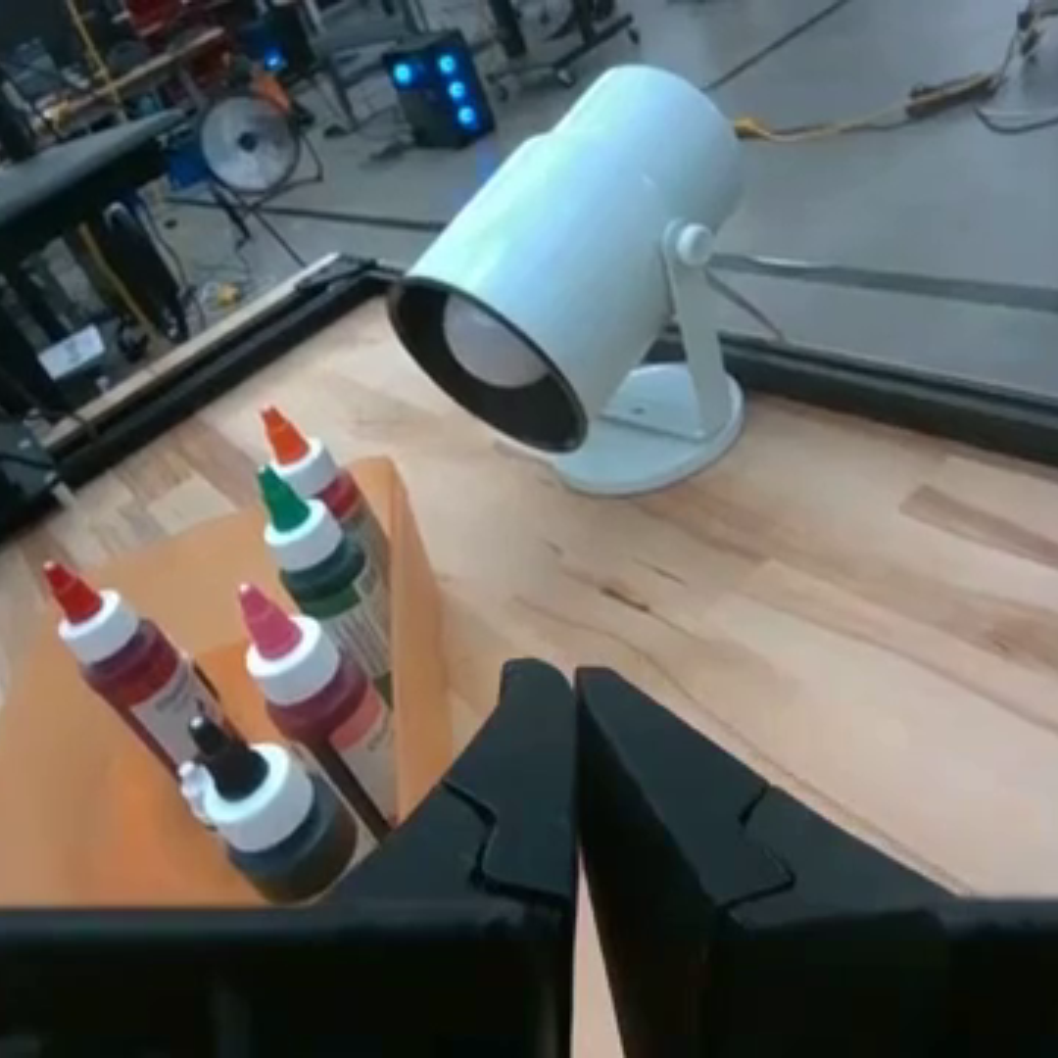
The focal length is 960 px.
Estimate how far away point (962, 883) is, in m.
0.271
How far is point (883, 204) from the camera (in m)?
2.640
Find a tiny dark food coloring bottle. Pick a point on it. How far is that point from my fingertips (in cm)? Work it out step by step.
Where the fingertips would meet: pixel (573, 704), depth ≈ 10.9 cm
Tiny dark food coloring bottle: pixel (283, 824), depth ≈ 25.3 cm
Ahead = object depth - fingertip depth = 25.3 - 10.9 = 14.4 cm
Right of the fingertips ≈ -6.3 cm
Down from the fingertips ≈ 5.7 cm
Distance = √(ahead² + right² + down²) = √(14.4² + (-6.3)² + 5.7²) = 16.7 cm
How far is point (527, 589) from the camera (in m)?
0.446
